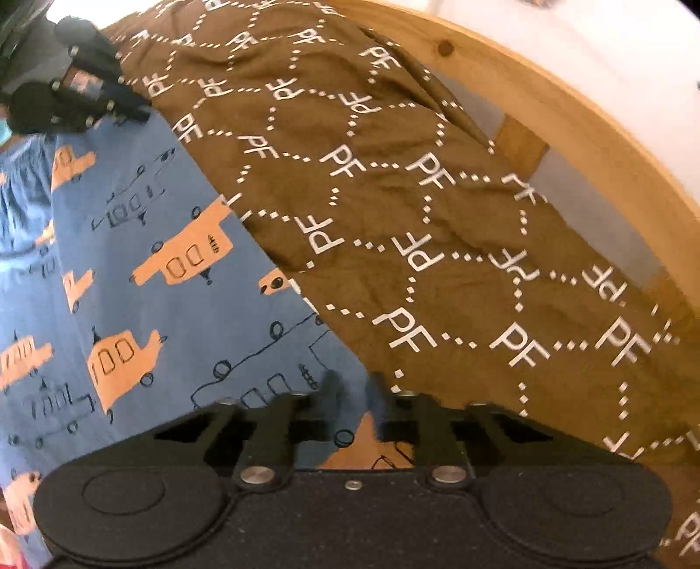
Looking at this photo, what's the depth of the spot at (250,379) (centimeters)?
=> 16.6 cm
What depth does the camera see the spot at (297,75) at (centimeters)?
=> 25.9 cm
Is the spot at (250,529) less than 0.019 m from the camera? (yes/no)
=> no
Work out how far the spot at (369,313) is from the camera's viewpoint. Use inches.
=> 7.6 in
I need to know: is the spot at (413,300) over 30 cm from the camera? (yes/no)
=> no
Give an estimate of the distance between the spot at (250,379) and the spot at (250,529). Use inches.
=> 5.2 in
